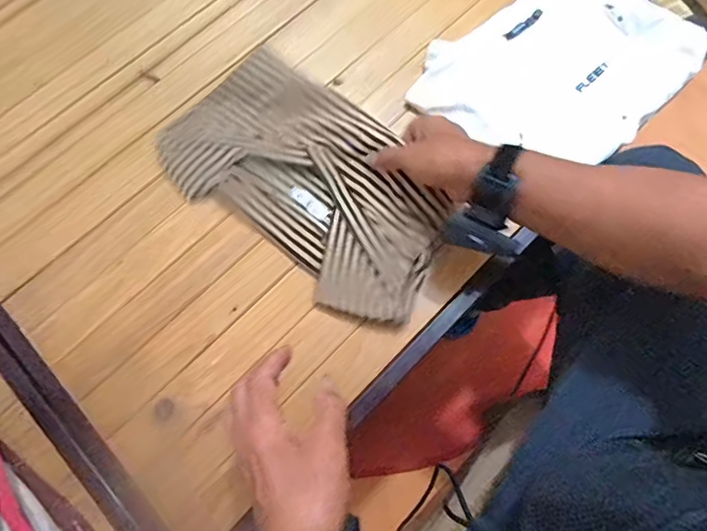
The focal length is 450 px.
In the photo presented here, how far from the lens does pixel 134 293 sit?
502 millimetres

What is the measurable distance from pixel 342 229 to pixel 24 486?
39.0 cm

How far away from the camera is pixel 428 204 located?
1.567 ft

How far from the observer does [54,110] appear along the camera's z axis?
584mm

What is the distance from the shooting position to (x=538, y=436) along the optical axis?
47.7cm

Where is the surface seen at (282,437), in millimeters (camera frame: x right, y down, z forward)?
(-48, 116, 307)

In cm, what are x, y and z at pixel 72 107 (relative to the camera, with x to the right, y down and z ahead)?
(-36.5, -20.5, 59.0)

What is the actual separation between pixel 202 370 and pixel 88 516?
164 millimetres

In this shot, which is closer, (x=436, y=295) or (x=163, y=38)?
(x=436, y=295)

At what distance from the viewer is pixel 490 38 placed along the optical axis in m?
0.568

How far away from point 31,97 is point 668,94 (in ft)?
2.596

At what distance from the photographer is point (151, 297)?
1.649ft

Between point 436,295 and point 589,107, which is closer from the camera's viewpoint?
point 436,295

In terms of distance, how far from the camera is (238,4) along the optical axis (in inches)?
26.23

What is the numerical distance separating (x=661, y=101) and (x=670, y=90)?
20mm

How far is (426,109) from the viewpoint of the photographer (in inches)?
21.37

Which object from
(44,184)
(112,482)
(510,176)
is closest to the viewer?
(510,176)

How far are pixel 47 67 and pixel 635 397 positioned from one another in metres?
0.784

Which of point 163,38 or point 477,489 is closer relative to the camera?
point 477,489

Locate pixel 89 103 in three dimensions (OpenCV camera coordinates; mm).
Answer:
(-347, -213, 596)

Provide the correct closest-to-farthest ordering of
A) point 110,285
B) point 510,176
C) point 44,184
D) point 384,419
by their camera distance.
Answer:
point 510,176 < point 110,285 < point 44,184 < point 384,419

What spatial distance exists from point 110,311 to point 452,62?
0.485m

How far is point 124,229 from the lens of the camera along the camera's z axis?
53.6cm
